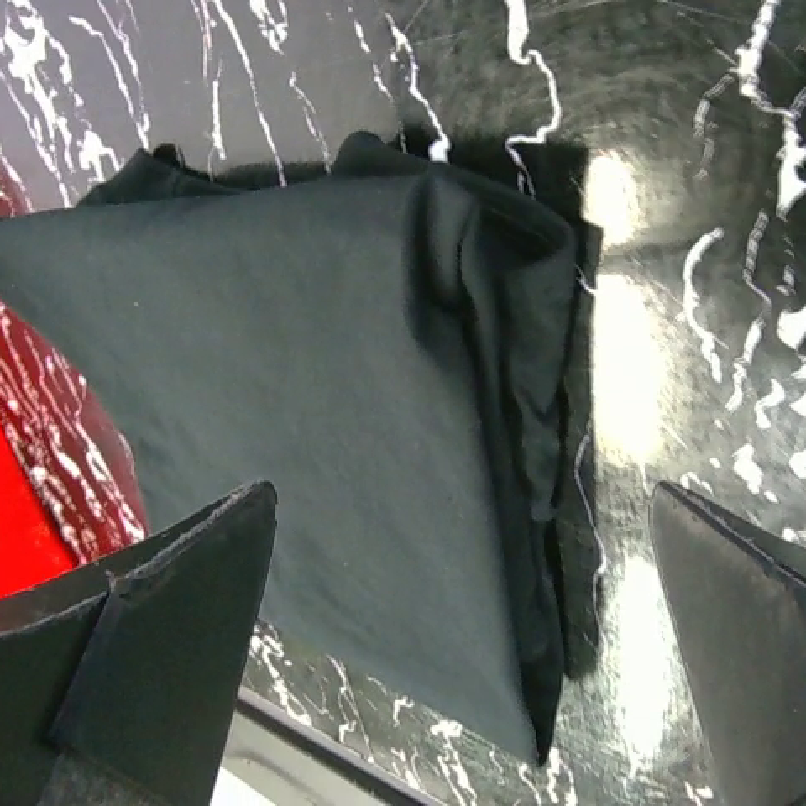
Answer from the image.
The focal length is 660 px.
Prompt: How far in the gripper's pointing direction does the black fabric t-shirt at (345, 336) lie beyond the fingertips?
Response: 64 mm

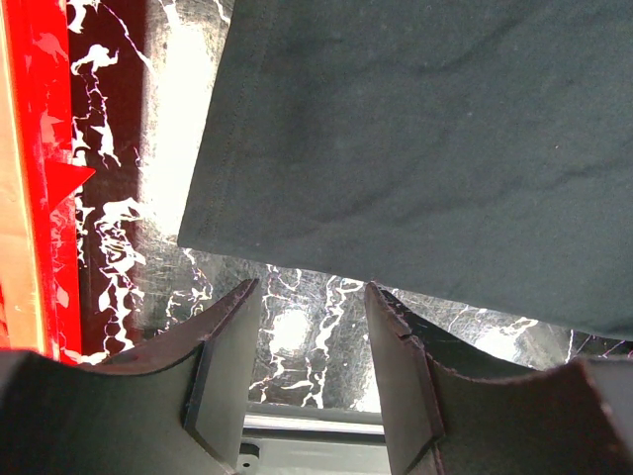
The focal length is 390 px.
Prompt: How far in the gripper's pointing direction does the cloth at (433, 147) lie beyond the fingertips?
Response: 96 mm

